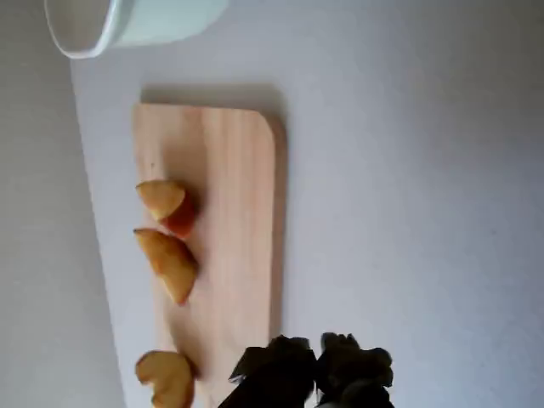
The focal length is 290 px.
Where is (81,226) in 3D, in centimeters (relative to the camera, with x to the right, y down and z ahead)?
(-21.8, 0.4, 38.6)

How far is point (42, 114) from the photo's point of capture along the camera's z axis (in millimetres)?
342

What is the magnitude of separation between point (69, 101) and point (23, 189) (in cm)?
11.7

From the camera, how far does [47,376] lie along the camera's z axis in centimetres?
39.5

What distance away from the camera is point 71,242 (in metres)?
0.38

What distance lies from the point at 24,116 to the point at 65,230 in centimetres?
13.9

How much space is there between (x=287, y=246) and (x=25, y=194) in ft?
1.15

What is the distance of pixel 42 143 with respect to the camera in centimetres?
34.7

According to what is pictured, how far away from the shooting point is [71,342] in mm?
405

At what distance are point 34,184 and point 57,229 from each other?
0.198 feet

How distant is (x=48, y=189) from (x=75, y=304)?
0.16 m

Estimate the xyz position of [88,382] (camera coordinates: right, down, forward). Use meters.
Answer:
(-0.230, 0.229, 0.427)

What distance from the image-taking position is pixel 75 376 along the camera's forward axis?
0.41 metres

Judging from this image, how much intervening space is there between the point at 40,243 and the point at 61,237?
23 millimetres

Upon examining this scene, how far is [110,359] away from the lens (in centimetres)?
43.9

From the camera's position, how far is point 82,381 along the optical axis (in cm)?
42.1

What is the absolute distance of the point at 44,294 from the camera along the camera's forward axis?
377mm

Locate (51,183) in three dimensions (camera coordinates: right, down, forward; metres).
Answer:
(-0.238, -0.049, 0.359)
